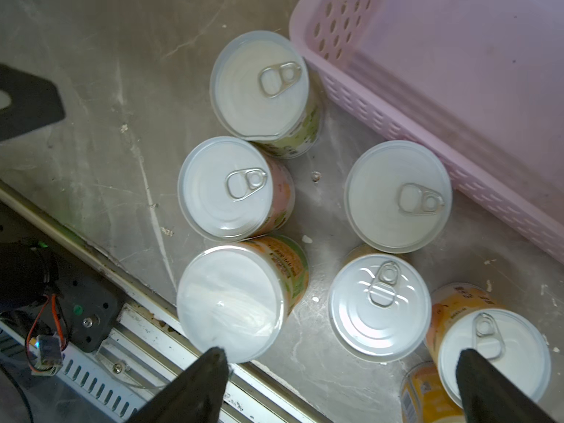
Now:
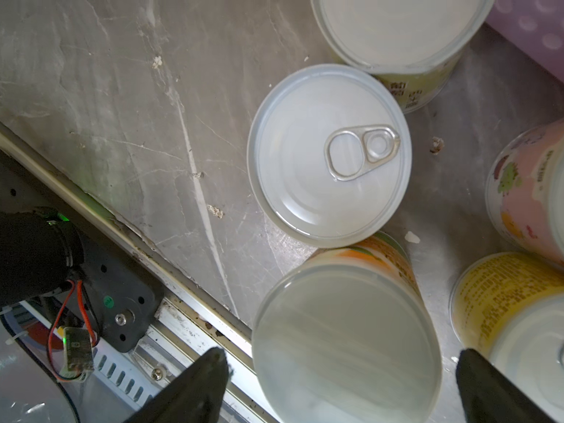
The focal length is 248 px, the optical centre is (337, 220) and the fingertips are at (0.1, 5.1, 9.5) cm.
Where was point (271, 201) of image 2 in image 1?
[196, 218]
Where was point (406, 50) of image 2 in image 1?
[267, 126]
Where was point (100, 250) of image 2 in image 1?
[73, 269]
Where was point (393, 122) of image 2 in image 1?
[262, 166]
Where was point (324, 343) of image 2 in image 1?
[218, 293]
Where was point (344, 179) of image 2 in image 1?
[238, 200]
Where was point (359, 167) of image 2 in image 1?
[245, 192]
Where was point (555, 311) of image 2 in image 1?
[360, 268]
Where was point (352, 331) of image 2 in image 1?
[233, 284]
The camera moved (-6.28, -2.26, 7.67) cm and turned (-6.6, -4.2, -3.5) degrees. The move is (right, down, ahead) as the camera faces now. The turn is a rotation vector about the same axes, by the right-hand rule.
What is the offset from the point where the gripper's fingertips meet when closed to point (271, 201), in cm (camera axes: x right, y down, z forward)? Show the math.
In image 1: (196, 218)
Lens distortion: small
With the camera's turn undone = (196, 218) rotated by (6.6, 4.2, 3.5) degrees = (219, 182)
Shift in x = 219 - 271 = -52 px
Pixels from centre = 219 - 337 = -118 px
Depth = (focal length * move right - pixels from centre * move ahead) / shift = (248 * (-6.28) - (-118) * 7.67) / (-52) = (-1557.44 - (-905.06)) / (-52) = -652.38 / (-52) = 12.5 cm
Right of the camera = (x - centre x) * depth / focal length = (271 - 337) * 12.5 / 248 = -3.3 cm
Down from the camera = (y - centre y) * depth / focal length = (201 - 220) * 12.5 / 248 = -1.0 cm
From the fingertips = (right, down, depth) - fingertips = (-3.3, -1.0, 12.5) - (0.1, 5.1, 9.5) = (-3.4, -6.1, 3.0) cm
Between the fingers? no
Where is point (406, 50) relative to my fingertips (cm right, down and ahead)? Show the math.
In image 1: (267, 126)
Lens distortion: small
With the camera's turn undone = (267, 126) rotated by (6.6, 4.2, 3.5) degrees = (290, 90)
Shift in x = 290 - 406 = -116 px
Pixels from centre = 290 - 337 = -47 px
Depth = (focal length * move right - pixels from centre * move ahead) / shift = (248 * (-6.28) - (-47) * 7.67) / (-116) = (-1557.44 - (-360.49)) / (-116) = -1196.95 / (-116) = 10.3 cm
Right of the camera ~ 2.9 cm
Down from the camera ~ -6.6 cm
From the fingertips = (right, down, depth) - fingertips = (2.9, -6.6, 10.3) - (0.1, 5.1, 9.5) = (2.8, -11.7, 0.8) cm
Between the fingers? no
